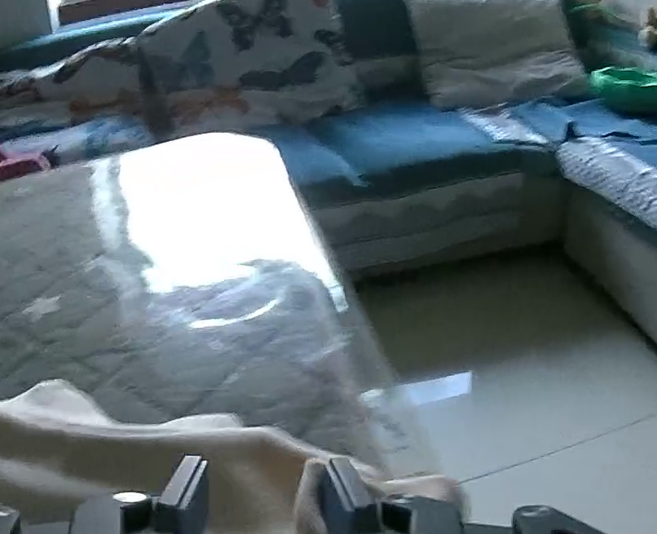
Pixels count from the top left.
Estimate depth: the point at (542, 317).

149.0 cm from the camera.

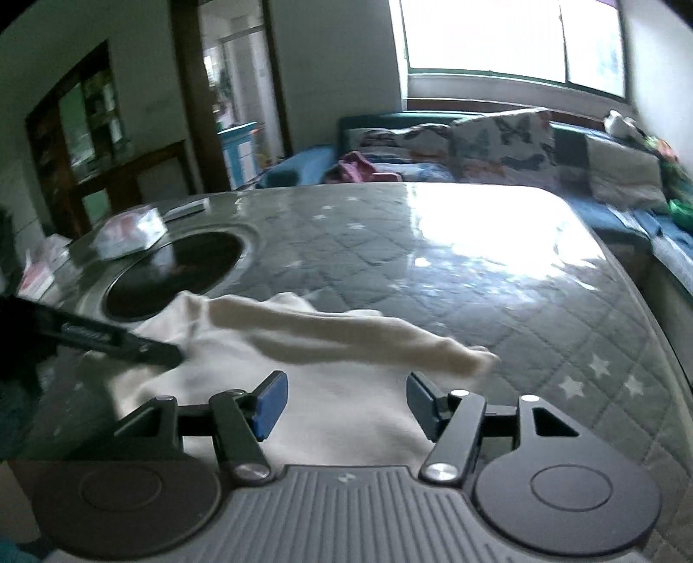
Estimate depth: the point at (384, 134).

172.1 cm from the camera.

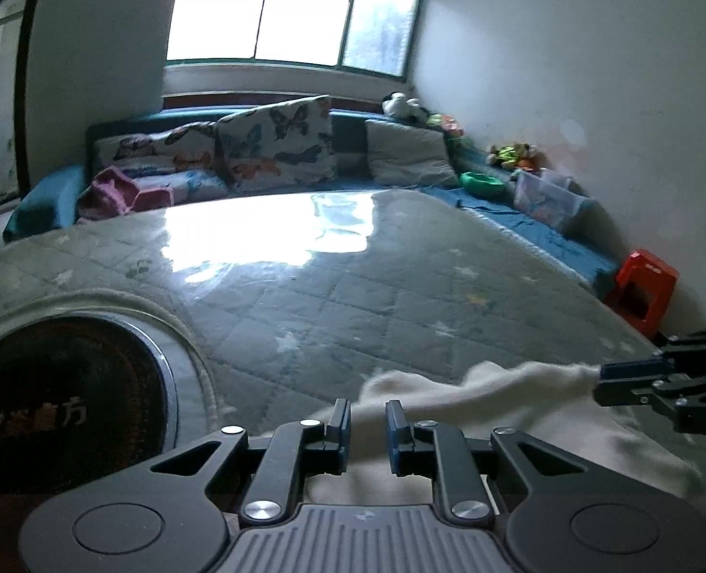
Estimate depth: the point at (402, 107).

224.6 cm from the camera.

